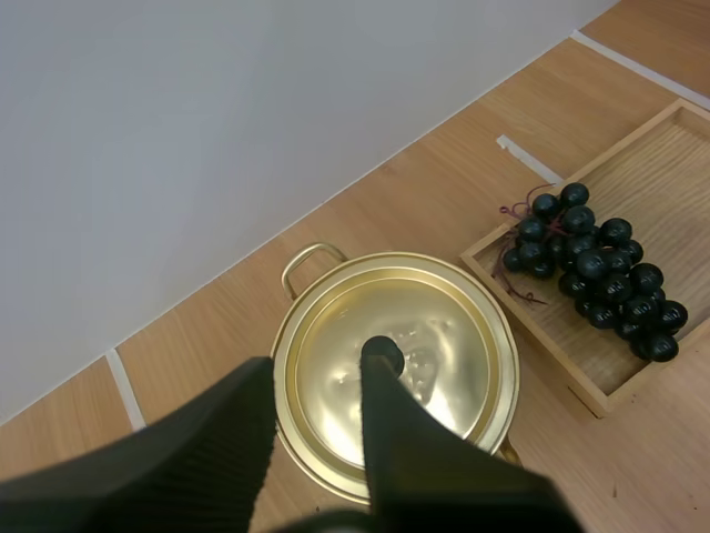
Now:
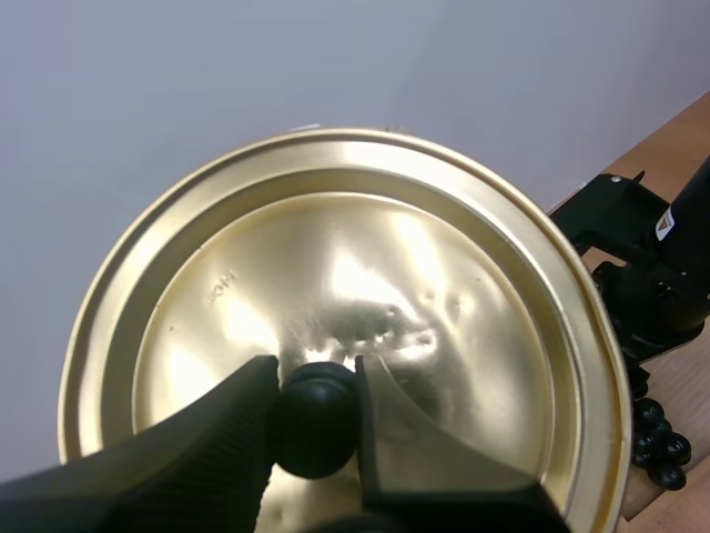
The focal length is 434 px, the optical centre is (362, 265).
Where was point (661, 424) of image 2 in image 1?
[658, 293]
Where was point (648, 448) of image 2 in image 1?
[642, 318]
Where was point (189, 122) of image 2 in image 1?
out of view
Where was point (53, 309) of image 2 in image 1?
out of view
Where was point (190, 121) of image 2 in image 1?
out of view
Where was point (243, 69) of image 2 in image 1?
out of view
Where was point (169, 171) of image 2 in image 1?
out of view
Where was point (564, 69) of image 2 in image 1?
out of view
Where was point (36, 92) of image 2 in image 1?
out of view
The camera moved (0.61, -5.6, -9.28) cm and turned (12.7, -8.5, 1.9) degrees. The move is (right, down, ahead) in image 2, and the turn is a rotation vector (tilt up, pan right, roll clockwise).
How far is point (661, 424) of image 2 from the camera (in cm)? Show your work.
In image 1: (658, 293)
Lens distortion: small
Without the rotation = (658, 293) rotated by (-12.7, 8.5, -1.9) degrees = (782, 390)
Disparity in x = 782 - 661 = 121 px
Pixels from centre = 782 - 362 = 420 px
Depth = (focal length * move right - pixels from centre * move ahead) / disparity = (434 * 0.61 - 420 * (-9.28)) / 121 = (264.74 - (-3897.6)) / 121 = 4162.34 / 121 = 34.4 cm
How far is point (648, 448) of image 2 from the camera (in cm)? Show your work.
In image 1: (642, 318)
Lens distortion: small
Without the rotation = (642, 318) rotated by (-12.7, 8.5, -1.9) degrees = (768, 421)
Disparity in x = 768 - 648 = 120 px
Pixels from centre = 768 - 362 = 406 px
Depth = (focal length * move right - pixels from centre * move ahead) / disparity = (434 * 0.61 - 406 * (-9.28)) / 120 = (264.74 - (-3767.68)) / 120 = 4032.42 / 120 = 33.6 cm
